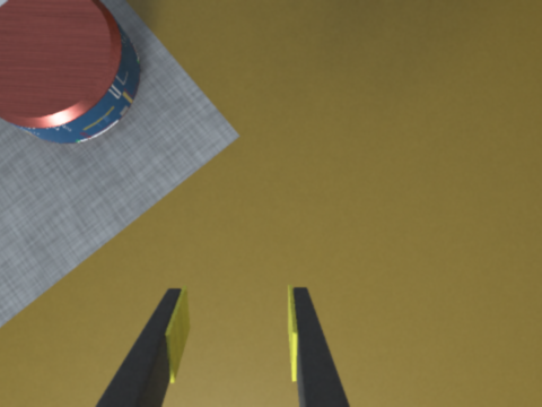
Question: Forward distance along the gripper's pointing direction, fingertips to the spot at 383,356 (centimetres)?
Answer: around 6.0 centimetres

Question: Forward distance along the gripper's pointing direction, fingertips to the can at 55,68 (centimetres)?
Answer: around 11.6 centimetres

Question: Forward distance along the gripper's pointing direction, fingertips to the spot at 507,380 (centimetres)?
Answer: around 5.0 centimetres

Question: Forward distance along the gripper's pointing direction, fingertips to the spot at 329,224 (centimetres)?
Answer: around 9.7 centimetres

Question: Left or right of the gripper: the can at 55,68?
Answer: left

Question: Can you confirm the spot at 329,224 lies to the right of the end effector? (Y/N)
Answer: Y

